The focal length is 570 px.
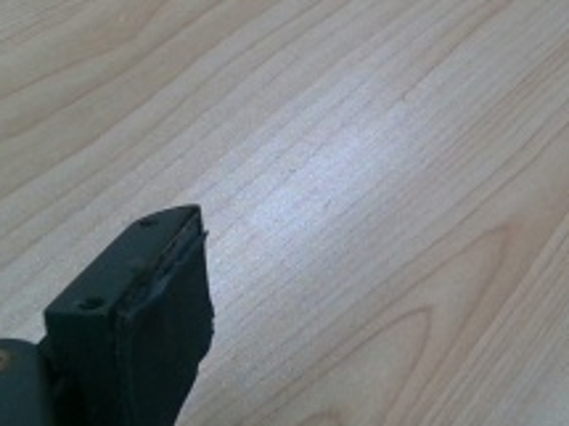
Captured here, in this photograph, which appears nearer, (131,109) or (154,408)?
(154,408)

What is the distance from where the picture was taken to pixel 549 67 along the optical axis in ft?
0.671

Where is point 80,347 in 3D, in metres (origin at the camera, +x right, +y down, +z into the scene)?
(-0.025, 0.017, 0.075)

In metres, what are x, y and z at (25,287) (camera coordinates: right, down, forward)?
(-0.062, 0.018, 0.147)

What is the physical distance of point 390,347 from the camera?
0.150 meters

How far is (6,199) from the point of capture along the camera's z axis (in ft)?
0.512

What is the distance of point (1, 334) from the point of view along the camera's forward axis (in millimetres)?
141

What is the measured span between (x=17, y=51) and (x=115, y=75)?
2.7cm

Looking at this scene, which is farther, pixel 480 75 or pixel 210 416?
pixel 480 75

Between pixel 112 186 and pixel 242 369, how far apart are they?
6.1cm

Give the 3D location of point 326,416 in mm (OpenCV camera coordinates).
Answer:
(11, 51, 140)

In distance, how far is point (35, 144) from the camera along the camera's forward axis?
165 millimetres

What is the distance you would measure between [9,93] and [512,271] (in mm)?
152

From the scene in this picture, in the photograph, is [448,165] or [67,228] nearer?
[67,228]

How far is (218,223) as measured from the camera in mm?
161

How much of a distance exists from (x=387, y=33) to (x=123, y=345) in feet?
0.523

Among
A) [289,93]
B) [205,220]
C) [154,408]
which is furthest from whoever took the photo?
[289,93]

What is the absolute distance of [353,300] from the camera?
15.5 cm

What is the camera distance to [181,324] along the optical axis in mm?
94

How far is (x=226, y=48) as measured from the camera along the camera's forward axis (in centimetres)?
18.8

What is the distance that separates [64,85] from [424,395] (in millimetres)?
133

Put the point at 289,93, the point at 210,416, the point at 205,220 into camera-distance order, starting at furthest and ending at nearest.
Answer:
1. the point at 289,93
2. the point at 205,220
3. the point at 210,416

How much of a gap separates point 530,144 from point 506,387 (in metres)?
0.084
